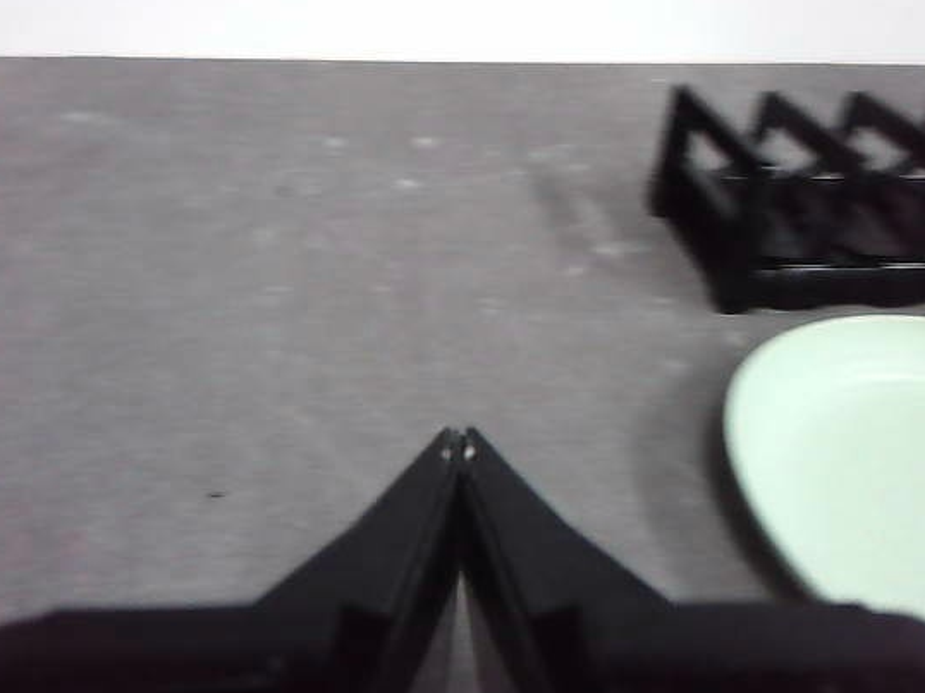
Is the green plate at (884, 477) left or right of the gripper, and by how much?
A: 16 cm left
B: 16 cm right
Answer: B
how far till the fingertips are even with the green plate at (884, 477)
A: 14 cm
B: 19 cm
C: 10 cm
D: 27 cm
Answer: A
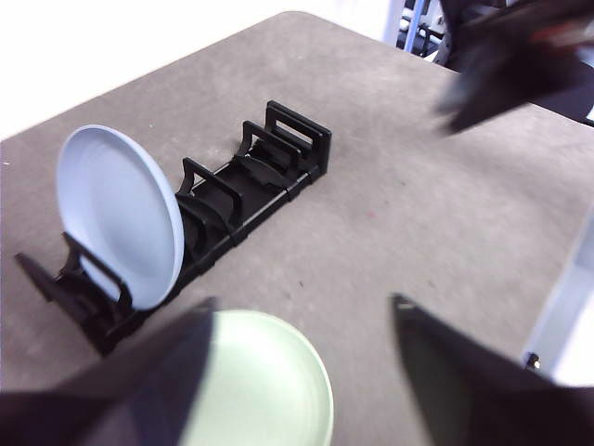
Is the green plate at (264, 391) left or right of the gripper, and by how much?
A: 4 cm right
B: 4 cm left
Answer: B
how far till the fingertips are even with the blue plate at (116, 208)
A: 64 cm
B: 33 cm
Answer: B
